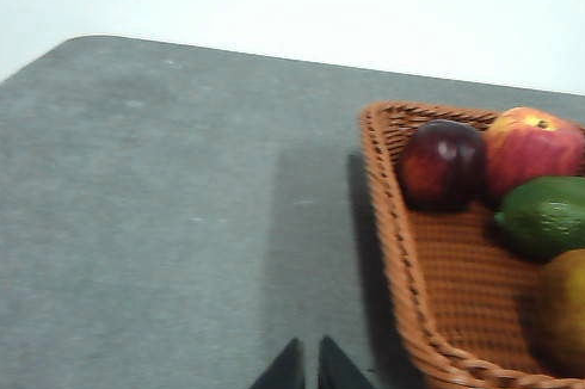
How far does the red apple lie from the point of view of this shot?
A: 37.2 cm
B: 76.9 cm
=> A: 37.2 cm
Sideways distance, fingertips to the green fruit @ (561, 212)?
A: 15.2 cm right
B: 15.2 cm left
=> A: 15.2 cm right
For the red apple, what's the left/right correction for the gripper?
A: 15.0 cm left
B: 15.0 cm right
=> B: 15.0 cm right
how much further forward from the gripper tips to the green fruit @ (561, 212)
A: 10.8 cm
B: 5.6 cm
C: 2.9 cm
D: 21.0 cm
=> D: 21.0 cm
Out of the wicker basket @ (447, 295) and the dark purple fruit @ (442, 162), which is closer to the end effector?
A: the dark purple fruit
B: the wicker basket
=> B: the wicker basket
